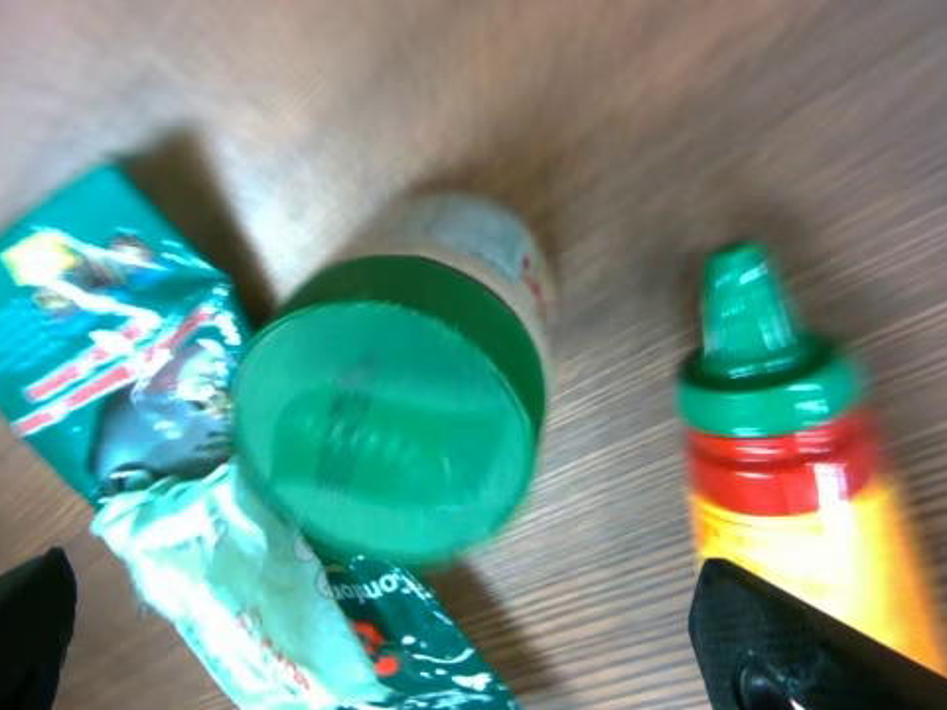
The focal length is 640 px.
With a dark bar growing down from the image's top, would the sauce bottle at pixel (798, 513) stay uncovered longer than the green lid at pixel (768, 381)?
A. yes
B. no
A

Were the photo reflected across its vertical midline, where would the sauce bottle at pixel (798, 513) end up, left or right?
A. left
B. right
A

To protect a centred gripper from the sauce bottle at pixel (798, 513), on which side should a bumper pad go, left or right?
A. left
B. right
B

